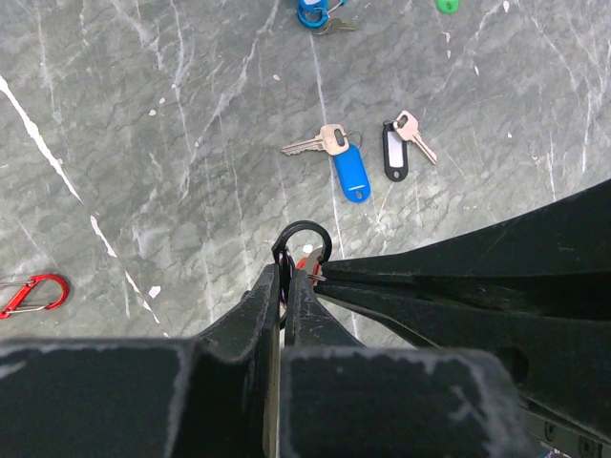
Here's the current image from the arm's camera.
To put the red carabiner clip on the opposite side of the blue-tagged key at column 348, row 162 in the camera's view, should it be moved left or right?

Right.

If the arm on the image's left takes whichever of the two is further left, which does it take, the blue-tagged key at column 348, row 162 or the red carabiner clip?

The red carabiner clip.

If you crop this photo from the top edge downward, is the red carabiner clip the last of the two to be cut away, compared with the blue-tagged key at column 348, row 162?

Yes.

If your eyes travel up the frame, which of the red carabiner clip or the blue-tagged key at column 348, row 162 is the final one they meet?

The blue-tagged key.

